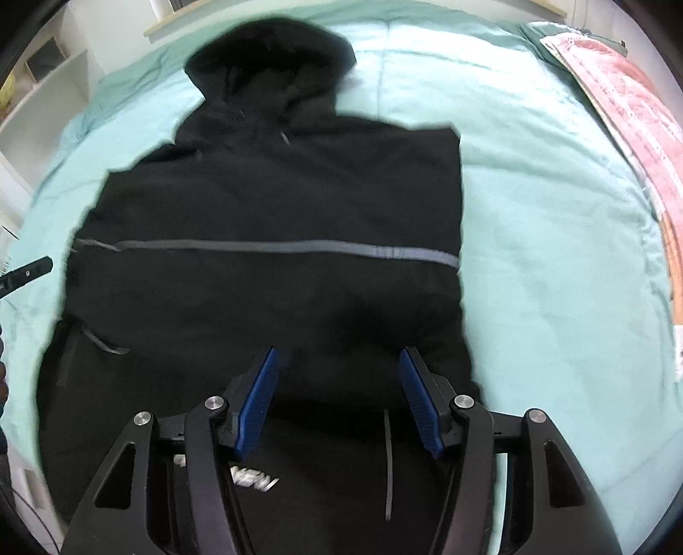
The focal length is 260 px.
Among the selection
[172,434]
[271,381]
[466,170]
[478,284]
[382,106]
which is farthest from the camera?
[382,106]

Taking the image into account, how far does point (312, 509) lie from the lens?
0.400 ft

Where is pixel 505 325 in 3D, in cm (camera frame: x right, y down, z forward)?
(12.4, 3.2, 17.0)

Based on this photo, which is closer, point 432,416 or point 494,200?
point 432,416

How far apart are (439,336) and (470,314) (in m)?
0.041

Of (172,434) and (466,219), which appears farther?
(466,219)

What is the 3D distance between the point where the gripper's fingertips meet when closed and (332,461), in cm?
7.6

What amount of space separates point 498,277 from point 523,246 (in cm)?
4.5

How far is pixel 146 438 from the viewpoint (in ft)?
0.171

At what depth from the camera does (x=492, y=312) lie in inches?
6.86

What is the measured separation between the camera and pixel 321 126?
26.1 centimetres

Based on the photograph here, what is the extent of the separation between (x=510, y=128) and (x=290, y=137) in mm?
293

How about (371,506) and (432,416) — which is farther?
(371,506)

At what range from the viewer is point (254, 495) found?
0.124 metres

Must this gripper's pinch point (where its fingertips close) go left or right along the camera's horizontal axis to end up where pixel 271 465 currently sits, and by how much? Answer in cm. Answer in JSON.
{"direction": "left", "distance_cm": 4.6}

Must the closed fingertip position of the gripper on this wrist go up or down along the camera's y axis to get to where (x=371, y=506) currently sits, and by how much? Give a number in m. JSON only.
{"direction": "down", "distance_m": 0.104}

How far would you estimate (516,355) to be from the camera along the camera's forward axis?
0.160 m

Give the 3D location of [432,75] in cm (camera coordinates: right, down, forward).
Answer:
(15.2, -34.8, 31.8)

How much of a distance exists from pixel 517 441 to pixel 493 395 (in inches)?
4.30

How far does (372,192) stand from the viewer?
0.215 meters

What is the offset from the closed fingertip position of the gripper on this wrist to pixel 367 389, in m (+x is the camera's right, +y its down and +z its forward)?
(0.014, 0.027, 0.019)

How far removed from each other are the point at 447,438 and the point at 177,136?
42.6 cm

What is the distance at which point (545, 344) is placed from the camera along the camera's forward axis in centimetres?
16.0

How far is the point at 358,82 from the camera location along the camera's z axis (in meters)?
0.317

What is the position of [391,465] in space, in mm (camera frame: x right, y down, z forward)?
(31, 113, 134)

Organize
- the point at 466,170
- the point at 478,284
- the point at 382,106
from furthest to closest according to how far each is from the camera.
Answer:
the point at 382,106 → the point at 466,170 → the point at 478,284

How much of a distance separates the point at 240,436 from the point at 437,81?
48.0cm
